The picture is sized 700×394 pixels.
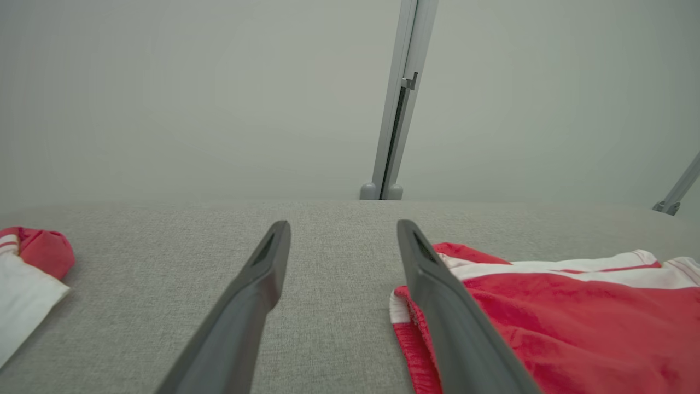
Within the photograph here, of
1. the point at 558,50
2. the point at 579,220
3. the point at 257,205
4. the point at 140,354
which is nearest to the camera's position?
the point at 140,354

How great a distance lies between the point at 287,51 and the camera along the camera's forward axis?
515mm

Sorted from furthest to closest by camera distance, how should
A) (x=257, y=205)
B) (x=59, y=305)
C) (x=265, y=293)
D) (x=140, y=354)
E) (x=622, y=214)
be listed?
(x=622, y=214), (x=257, y=205), (x=59, y=305), (x=140, y=354), (x=265, y=293)

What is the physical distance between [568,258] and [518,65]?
501 millimetres

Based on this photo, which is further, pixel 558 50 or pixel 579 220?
pixel 558 50

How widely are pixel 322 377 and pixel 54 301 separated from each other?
180 millimetres

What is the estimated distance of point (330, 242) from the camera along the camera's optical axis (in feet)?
0.87

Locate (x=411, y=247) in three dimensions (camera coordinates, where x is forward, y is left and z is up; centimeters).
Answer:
(8.9, -2.0, -1.3)

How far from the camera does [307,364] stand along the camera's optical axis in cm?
15.9

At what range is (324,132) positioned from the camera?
1.999ft

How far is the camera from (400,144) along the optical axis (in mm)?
655

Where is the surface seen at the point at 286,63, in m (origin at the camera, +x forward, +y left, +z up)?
(0.526, 0.127, 0.287)

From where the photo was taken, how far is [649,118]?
69.4cm

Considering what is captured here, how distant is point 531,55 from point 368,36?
0.36 metres

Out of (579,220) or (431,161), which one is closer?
(579,220)

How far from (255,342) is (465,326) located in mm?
53

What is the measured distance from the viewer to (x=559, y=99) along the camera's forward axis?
639 mm

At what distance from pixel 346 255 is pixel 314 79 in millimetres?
436

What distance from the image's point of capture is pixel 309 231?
0.28 meters

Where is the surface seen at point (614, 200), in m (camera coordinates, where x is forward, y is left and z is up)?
(0.840, -0.849, 0.029)

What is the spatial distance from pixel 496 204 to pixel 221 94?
54.8 centimetres

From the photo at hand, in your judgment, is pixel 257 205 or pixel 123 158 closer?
pixel 257 205

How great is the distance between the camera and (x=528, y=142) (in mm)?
691
